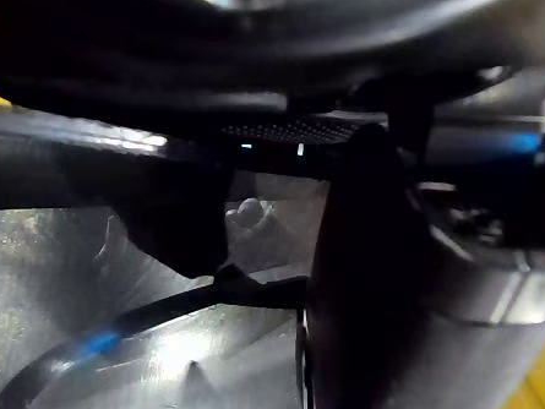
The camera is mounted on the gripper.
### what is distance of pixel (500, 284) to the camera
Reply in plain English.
The scene depth at pixel (500, 284) is 1.8 inches.

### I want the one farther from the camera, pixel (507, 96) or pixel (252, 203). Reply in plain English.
Of pixel (507, 96) and pixel (252, 203), the one farther from the camera is pixel (252, 203).

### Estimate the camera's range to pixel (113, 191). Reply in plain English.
Pixel (113, 191) sits 3.3 inches from the camera.

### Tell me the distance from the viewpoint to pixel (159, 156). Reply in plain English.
Pixel (159, 156) is at a depth of 3.3 inches.

